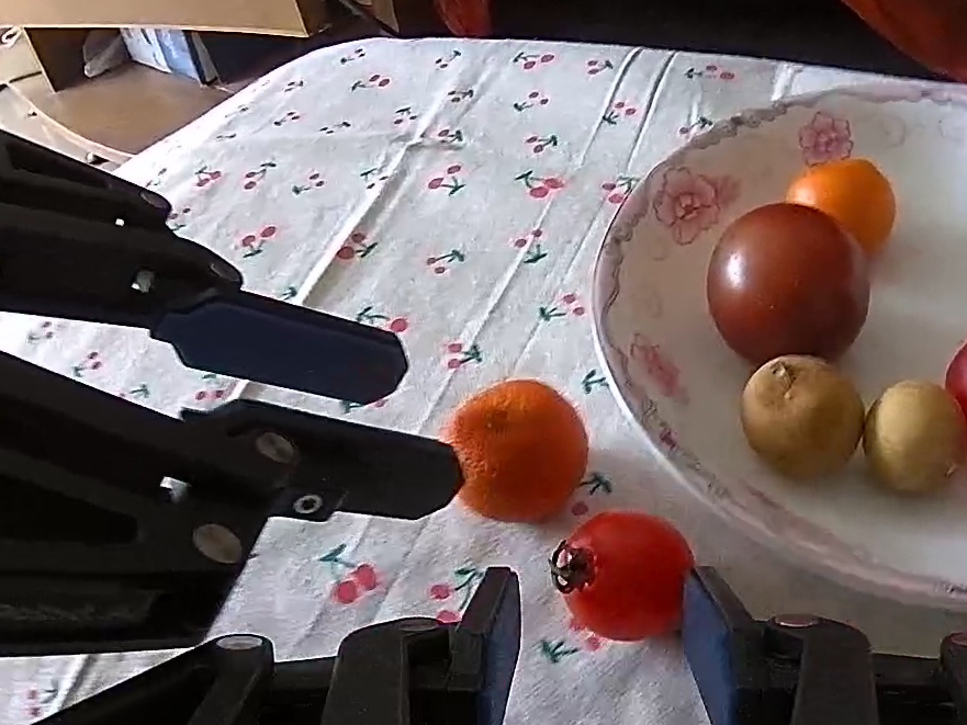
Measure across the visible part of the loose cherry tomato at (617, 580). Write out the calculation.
True span ≈ 2.8 cm
Edge pixels: (604, 638), (634, 511)
Apparent span = √((634 - 604)² + (638 - 511)²) = 130 px
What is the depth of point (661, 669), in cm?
17.2
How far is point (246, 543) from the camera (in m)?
0.110
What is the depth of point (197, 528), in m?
0.101
